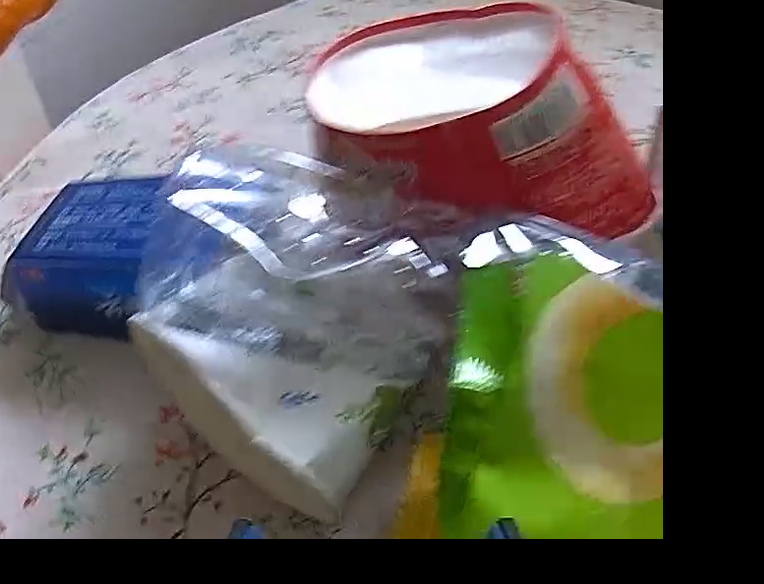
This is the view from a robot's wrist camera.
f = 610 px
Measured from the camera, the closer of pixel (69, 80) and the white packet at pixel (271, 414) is the white packet at pixel (271, 414).
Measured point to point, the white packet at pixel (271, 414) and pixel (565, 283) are 9 cm apart.
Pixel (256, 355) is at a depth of 18 cm.
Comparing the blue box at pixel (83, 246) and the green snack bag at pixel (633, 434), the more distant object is the blue box.
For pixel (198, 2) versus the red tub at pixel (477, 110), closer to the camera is the red tub at pixel (477, 110).
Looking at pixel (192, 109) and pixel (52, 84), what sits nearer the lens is pixel (192, 109).
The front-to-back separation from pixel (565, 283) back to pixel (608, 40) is 28 cm.
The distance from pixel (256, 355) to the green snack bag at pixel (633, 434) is 11 cm.
